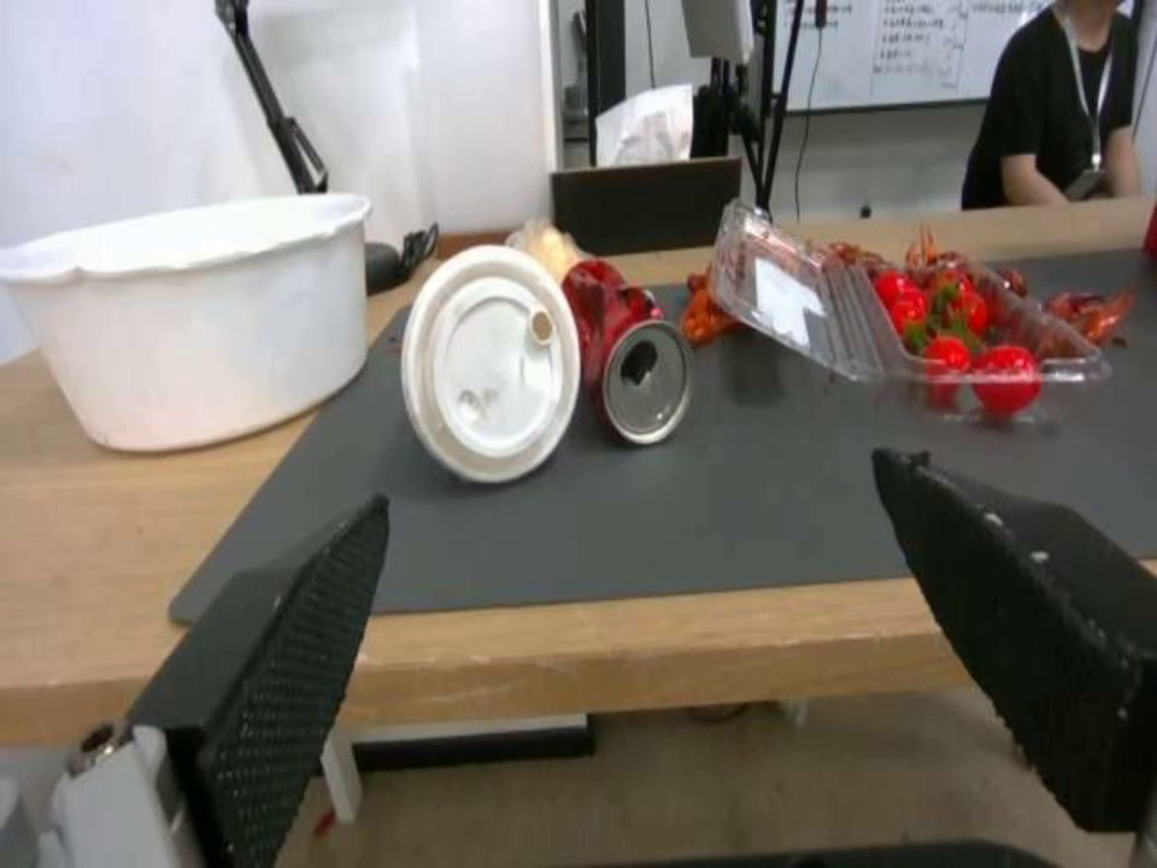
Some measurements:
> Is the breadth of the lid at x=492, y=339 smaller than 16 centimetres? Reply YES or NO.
YES
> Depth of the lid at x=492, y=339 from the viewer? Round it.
The lid at x=492, y=339 has a depth from the camera of 28 centimetres.
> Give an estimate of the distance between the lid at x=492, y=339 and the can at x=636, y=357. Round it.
The direct distance between the lid at x=492, y=339 and the can at x=636, y=357 works out to 8 centimetres.
